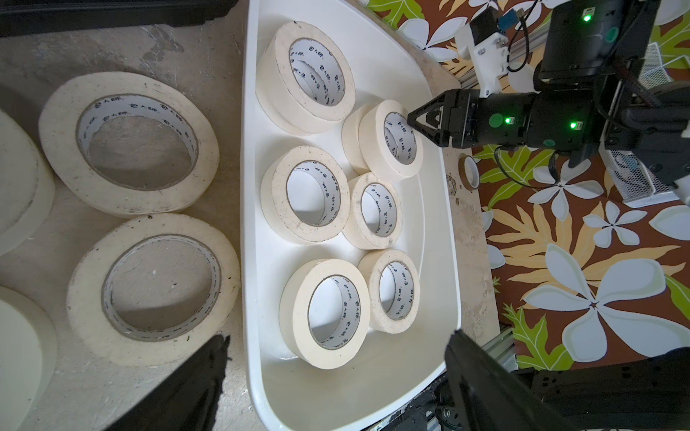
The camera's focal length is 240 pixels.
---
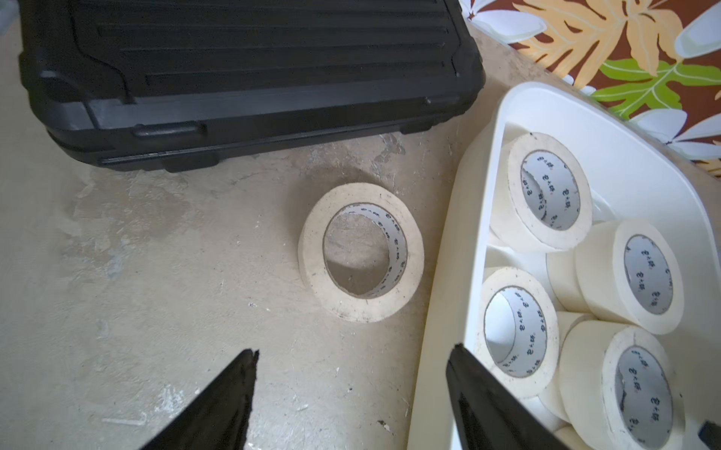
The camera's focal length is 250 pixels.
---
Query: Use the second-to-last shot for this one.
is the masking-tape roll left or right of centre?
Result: Left.
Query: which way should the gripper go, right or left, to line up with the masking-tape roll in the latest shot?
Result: Right.
